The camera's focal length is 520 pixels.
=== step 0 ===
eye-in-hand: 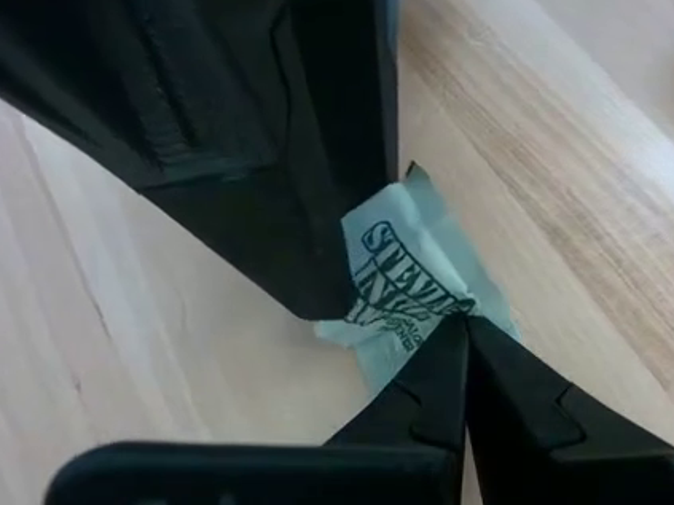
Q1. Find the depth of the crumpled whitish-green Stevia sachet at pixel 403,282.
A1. I'd estimate 98 millimeters.

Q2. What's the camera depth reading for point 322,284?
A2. I'd say 85 millimeters.

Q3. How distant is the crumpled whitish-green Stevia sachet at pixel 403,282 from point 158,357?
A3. I get 51 millimeters.

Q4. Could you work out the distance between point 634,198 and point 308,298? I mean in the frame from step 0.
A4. About 83 millimeters apart.

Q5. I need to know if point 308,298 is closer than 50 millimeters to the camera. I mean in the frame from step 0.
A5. no

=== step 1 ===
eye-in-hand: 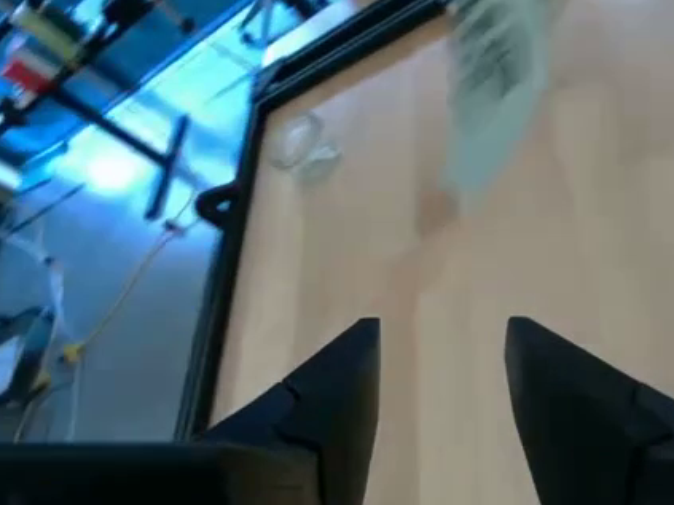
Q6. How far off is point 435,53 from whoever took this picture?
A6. About 569 millimeters from the camera.

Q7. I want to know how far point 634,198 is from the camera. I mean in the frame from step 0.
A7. Approximately 115 millimeters.

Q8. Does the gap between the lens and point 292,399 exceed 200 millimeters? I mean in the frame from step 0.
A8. no

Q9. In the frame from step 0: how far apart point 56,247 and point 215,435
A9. About 53 millimeters apart.

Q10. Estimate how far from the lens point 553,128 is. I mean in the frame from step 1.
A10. 416 millimeters or so.

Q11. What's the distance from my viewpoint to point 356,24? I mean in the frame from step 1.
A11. It's 676 millimeters away.

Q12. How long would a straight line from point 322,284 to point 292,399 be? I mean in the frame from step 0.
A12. Around 30 millimeters.

